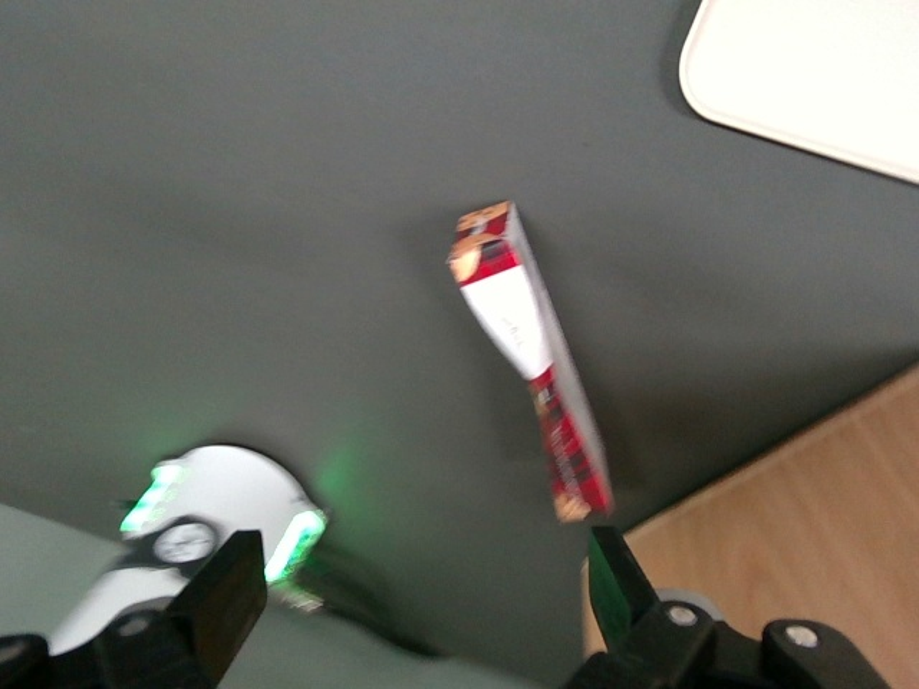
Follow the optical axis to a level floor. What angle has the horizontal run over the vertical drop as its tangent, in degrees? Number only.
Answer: 33
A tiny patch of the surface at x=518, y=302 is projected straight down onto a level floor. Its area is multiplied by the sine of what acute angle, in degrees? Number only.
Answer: 64
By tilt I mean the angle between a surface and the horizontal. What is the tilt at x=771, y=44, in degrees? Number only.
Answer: 2
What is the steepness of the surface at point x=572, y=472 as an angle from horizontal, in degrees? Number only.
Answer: 5
